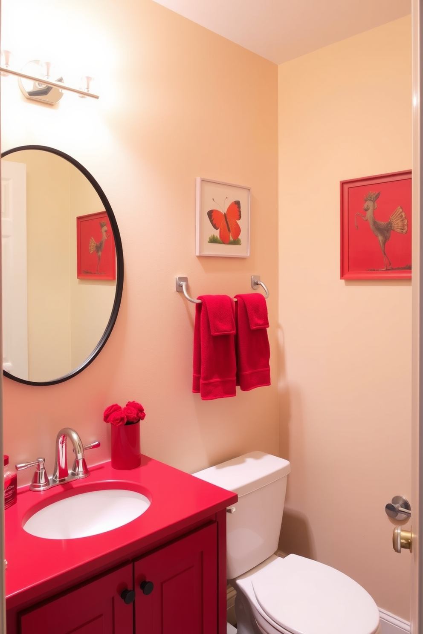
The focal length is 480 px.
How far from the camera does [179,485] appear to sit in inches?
59.4

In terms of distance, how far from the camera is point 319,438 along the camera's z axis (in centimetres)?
223

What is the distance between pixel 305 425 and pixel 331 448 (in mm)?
168

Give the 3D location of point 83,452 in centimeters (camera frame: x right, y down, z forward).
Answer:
(-40, 43, 150)

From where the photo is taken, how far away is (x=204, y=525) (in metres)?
1.41

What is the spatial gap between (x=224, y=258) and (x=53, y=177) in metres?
0.84

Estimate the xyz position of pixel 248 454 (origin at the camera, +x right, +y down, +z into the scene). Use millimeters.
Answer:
(166, 620, 2148)

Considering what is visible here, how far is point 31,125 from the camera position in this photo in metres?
1.45

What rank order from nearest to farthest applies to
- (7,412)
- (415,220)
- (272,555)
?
(415,220) → (7,412) → (272,555)

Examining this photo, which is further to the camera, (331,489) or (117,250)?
(331,489)

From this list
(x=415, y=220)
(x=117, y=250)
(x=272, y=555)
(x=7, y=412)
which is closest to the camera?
(x=415, y=220)

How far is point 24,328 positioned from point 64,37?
94cm

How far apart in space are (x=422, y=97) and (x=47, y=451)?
1406mm

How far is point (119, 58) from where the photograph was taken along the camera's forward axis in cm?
168

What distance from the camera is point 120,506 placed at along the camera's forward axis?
151 cm

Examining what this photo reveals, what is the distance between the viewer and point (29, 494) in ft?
4.67

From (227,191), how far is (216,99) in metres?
0.38

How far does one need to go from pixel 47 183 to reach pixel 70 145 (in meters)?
0.16

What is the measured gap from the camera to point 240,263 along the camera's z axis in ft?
7.16

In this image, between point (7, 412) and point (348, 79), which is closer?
point (7, 412)

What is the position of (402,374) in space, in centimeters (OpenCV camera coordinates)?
(77, 23, 193)

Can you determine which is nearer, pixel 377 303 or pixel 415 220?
pixel 415 220

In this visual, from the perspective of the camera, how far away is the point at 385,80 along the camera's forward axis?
1925mm
